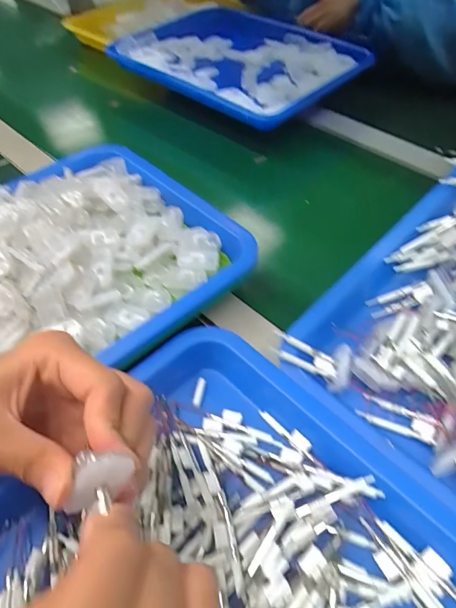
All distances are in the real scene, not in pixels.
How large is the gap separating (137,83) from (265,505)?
0.67 m

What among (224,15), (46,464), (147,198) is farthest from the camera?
(224,15)

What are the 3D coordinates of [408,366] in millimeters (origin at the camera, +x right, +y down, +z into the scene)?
(125, 44, 284)

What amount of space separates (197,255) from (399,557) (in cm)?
27.2

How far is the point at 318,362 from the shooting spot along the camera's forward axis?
312 millimetres

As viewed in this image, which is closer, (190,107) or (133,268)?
(133,268)

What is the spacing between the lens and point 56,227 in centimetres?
37.3

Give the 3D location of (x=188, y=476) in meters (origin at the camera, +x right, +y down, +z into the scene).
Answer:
(-0.026, 0.117, 0.276)

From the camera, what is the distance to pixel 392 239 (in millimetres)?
355

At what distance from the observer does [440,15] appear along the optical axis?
57.1 cm

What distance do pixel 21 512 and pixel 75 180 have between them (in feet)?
0.97

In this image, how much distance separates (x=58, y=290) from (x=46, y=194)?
122 mm

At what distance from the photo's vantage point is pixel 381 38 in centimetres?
63.8

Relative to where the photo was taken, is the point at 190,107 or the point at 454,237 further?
the point at 190,107

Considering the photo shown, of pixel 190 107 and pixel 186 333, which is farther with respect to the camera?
pixel 190 107

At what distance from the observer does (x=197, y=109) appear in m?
0.60

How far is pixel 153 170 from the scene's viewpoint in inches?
17.72

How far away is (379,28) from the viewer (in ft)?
2.05

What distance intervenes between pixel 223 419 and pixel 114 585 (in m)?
0.19

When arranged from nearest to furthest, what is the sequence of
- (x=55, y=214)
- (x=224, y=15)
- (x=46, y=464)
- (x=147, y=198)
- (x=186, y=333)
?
(x=46, y=464) < (x=186, y=333) < (x=55, y=214) < (x=147, y=198) < (x=224, y=15)

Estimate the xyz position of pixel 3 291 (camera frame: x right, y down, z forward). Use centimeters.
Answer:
(-17.1, -0.9, 31.9)

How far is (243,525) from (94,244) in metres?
0.26

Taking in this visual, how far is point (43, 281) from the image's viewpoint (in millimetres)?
331
